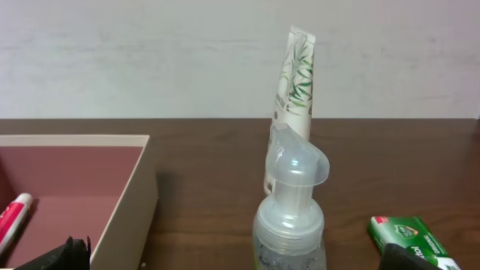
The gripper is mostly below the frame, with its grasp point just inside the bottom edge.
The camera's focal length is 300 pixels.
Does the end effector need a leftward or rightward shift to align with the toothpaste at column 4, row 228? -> left
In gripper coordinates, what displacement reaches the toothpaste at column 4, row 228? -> left by 9.6 inches, down by 4.9 inches, forward by 6.9 inches
